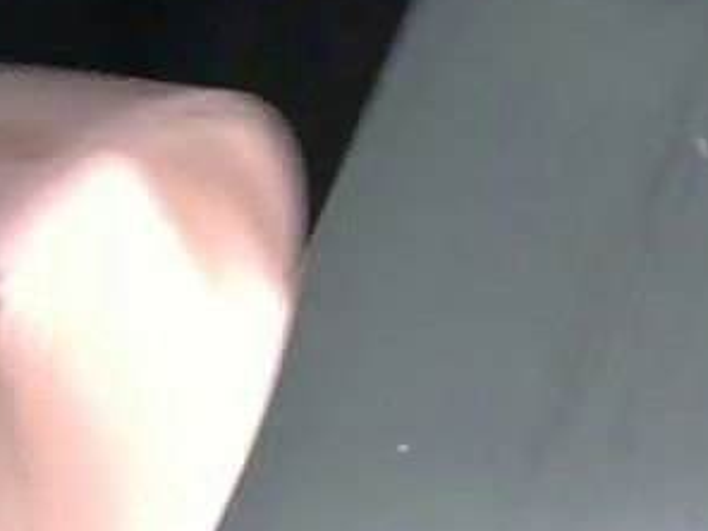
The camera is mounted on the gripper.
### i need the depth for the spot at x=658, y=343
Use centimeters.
72.9

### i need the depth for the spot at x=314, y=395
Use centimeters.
76.4

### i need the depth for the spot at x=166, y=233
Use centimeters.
19.6

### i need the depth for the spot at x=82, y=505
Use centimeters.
22.1

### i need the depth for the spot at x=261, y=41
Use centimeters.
35.1

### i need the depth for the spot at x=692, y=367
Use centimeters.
72.0

